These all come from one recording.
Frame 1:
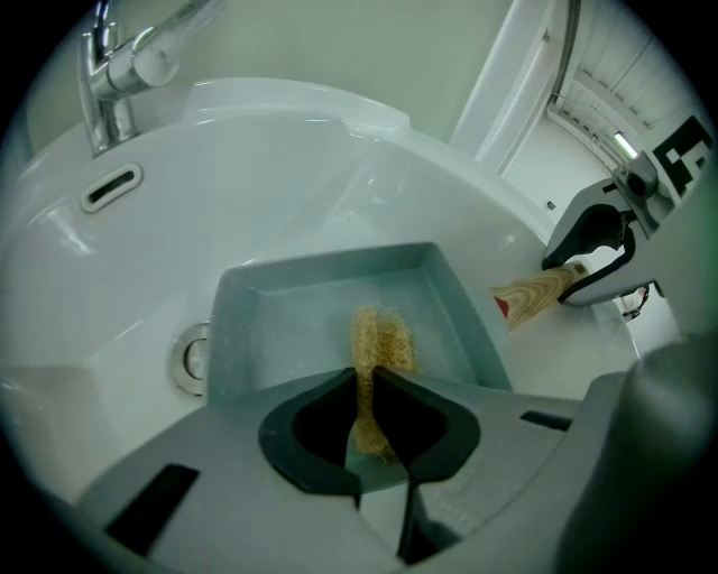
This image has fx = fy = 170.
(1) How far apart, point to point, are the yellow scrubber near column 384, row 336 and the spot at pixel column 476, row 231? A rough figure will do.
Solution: The distance is about 0.17 meters.
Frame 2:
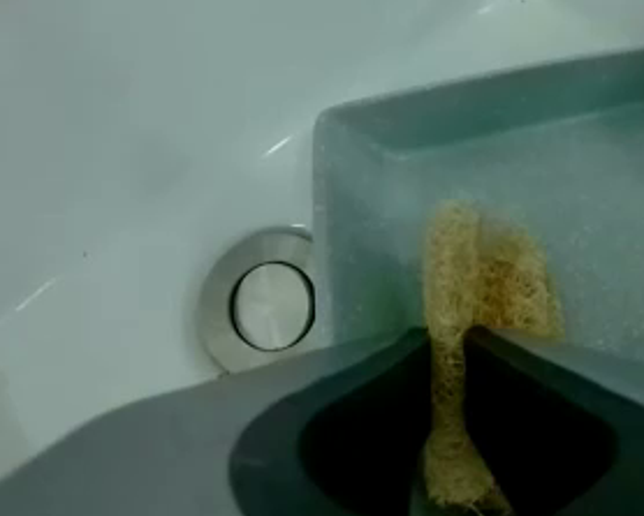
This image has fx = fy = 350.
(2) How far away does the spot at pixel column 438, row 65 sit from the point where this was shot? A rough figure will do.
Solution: Roughly 0.16 meters.
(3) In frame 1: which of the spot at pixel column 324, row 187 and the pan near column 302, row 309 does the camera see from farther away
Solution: Looks like the spot at pixel column 324, row 187.
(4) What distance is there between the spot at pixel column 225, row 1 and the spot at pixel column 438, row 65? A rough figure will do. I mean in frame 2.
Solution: About 0.11 meters.
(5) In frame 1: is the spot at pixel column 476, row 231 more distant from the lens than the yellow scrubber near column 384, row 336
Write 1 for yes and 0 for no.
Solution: 1
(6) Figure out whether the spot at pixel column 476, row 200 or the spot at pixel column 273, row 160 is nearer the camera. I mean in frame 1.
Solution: The closer one is the spot at pixel column 273, row 160.
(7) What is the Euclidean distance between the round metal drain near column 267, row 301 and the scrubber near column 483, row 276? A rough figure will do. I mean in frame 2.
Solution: I get 0.08 meters.
